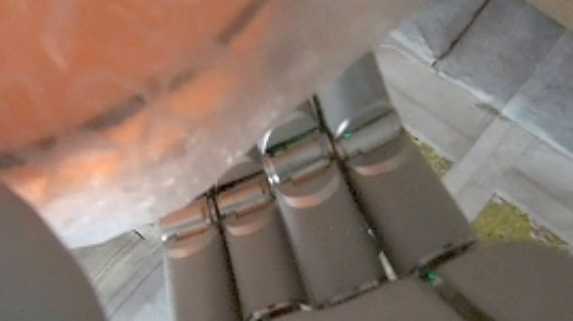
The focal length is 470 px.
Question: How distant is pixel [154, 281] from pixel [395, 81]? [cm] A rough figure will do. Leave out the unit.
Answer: 31

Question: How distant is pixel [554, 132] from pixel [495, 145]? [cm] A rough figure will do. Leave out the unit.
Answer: 5

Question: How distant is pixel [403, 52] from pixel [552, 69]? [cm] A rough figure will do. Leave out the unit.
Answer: 13

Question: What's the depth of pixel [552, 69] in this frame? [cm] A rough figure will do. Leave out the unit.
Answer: 46

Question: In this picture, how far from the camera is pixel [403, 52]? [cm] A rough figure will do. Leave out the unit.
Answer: 50

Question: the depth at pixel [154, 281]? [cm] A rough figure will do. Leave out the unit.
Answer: 49

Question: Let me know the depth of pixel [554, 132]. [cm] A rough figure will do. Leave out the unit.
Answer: 45

